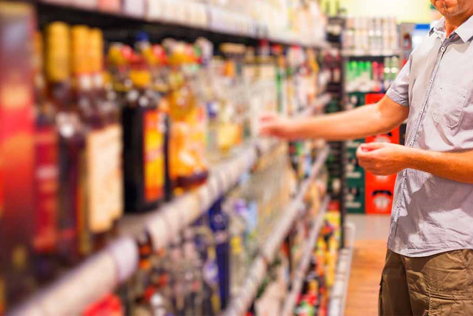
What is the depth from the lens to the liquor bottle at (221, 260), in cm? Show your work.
Opposite edges: (216, 201), (227, 305)
Physical size parallel to the image plane ~ 28.5 cm
Size in pixels = sqrt((227 - 216)**2 + (305 - 201)**2) = 105 px
Focal length ~ 590 px
Distance from the camera = focal length * physical size / size in pixels = 590 * 28.5 / 105 = 160.1 cm
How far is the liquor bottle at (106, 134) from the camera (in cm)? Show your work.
Opposite edges: (101, 31), (99, 240)
Physical size parallel to the image plane ~ 34.0 cm
Size in pixels = sqrt((101 - 99)**2 + (240 - 31)**2) = 209 px
Distance from the camera = focal length * physical size / size in pixels = 590 * 34.0 / 209 = 96.0 cm
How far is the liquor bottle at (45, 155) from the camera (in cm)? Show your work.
Opposite edges: (41, 33), (41, 280)
Physical size parallel to the image plane ~ 33.9 cm
Size in pixels = 280 - 33 = 247 px
Distance from the camera = focal length * physical size / size in pixels = 590 * 33.9 / 247 = 81.0 cm
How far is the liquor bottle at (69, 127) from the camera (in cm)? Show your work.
Opposite edges: (59, 21), (75, 259)
Physical size parallel to the image plane ~ 35.5 cm
Size in pixels = sqrt((75 - 59)**2 + (259 - 21)**2) = 239 px
Distance from the camera = focal length * physical size / size in pixels = 590 * 35.5 / 239 = 87.6 cm
